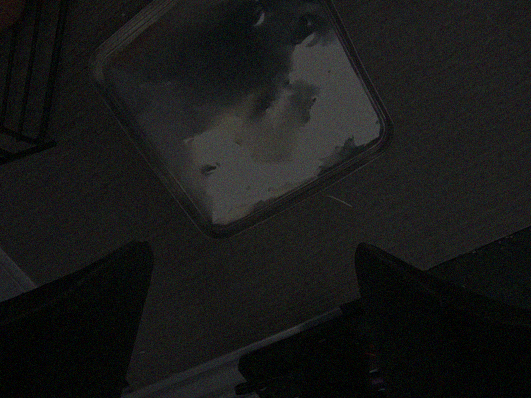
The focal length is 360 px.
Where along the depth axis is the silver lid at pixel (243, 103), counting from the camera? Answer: 11.2 in
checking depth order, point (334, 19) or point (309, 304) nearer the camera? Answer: Point (334, 19)
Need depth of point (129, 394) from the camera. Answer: 16.4 in
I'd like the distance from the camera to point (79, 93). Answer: 11.4 in
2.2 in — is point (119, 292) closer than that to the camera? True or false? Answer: False
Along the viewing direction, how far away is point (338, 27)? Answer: 10.2 in
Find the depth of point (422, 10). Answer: 9.9 in
